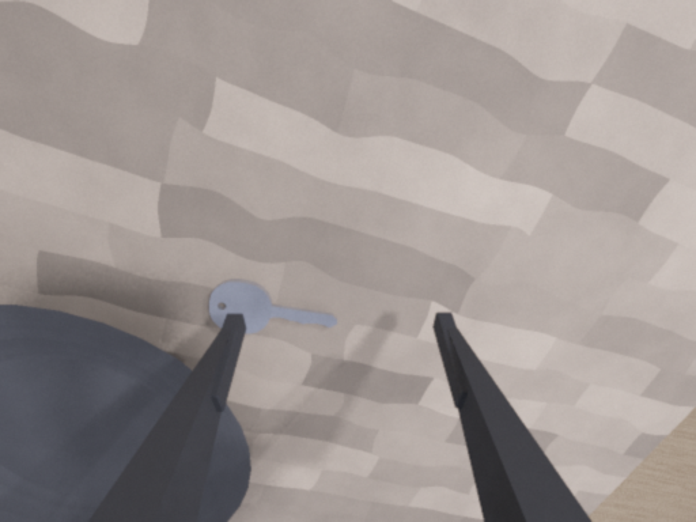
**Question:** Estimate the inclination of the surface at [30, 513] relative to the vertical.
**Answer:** 67°

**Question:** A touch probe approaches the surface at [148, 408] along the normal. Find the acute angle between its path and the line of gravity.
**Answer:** 0°

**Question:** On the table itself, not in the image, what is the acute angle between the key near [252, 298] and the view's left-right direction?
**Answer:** 12°

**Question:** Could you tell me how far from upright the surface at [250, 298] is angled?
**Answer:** 90°

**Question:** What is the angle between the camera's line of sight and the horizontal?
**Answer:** 65°

